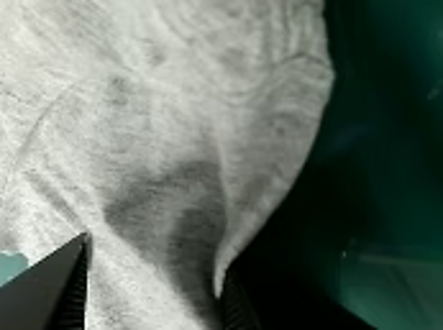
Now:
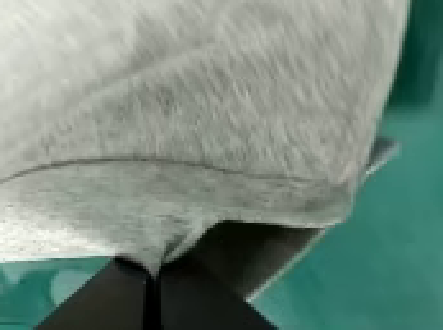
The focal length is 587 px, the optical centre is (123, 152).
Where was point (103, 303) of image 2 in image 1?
on the gripper
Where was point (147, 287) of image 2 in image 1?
on the gripper
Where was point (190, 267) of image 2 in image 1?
on the gripper
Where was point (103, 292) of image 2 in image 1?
on the gripper
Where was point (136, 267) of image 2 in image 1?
on the gripper
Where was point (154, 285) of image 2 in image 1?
on the gripper
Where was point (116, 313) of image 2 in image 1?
on the gripper
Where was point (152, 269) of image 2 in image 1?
on the gripper
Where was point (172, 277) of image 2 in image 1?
on the gripper
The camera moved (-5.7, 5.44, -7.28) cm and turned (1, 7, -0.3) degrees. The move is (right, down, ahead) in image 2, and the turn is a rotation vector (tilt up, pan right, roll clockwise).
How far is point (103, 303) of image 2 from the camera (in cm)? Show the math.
Same point in image 1: it moves with the camera, so can't triangulate
Depth ≈ 14.1 cm
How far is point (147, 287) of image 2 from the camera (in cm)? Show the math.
Same point in image 1: it moves with the camera, so can't triangulate
Depth ≈ 16.0 cm
